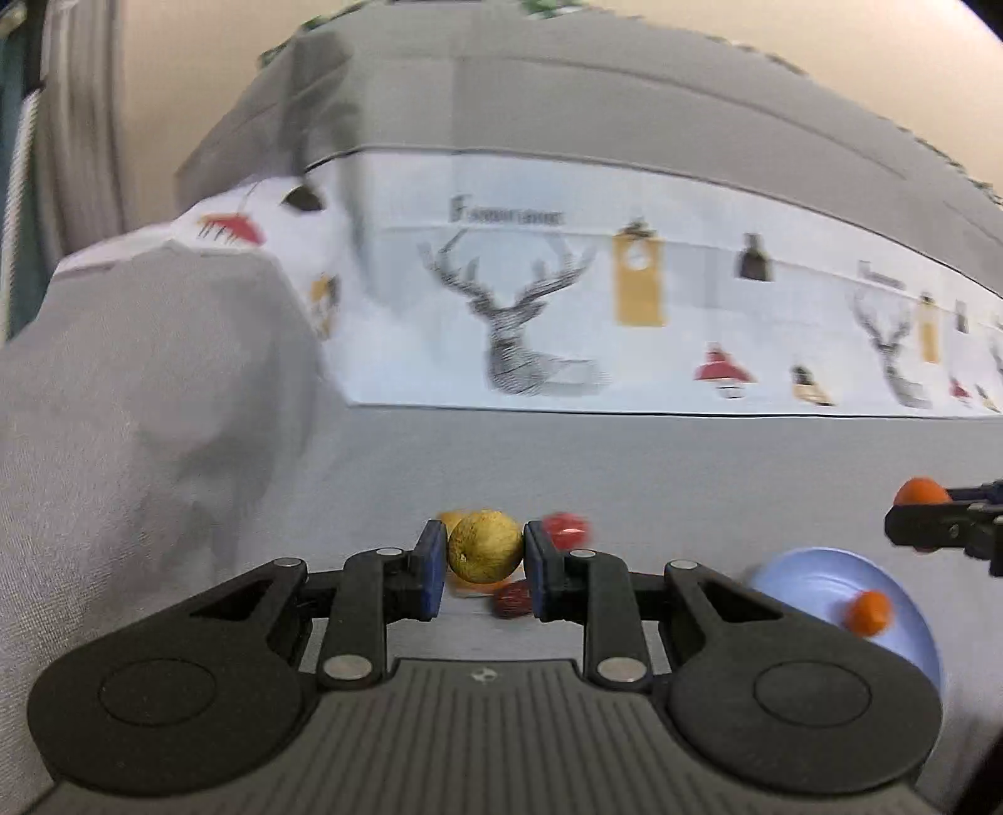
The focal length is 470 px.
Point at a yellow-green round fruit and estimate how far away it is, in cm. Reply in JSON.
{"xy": [486, 541], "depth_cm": 13.9}
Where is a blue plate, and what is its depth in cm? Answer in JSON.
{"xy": [816, 581], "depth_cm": 27.3}
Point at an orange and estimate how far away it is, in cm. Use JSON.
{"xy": [862, 615], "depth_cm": 22.9}
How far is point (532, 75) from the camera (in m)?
0.437
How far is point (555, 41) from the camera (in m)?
0.423
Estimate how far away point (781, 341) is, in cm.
52.1
